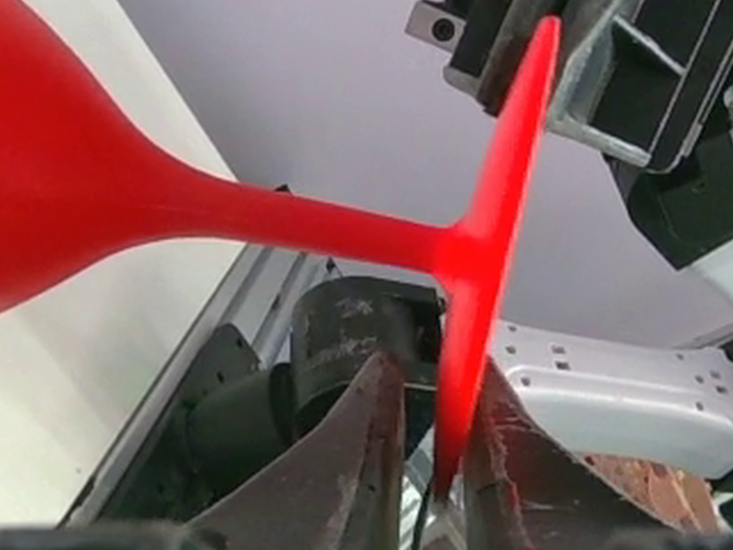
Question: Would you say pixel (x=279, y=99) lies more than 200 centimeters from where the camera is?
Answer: no

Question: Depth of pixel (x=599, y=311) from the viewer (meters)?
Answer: around 0.784 meters

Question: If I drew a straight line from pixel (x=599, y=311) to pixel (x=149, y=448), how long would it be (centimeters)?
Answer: around 46.0 centimeters

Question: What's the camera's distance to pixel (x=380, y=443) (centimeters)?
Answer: around 10.5 centimeters

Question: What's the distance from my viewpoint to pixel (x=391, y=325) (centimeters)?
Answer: around 43.1 centimeters

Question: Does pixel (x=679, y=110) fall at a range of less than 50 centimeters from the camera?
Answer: yes

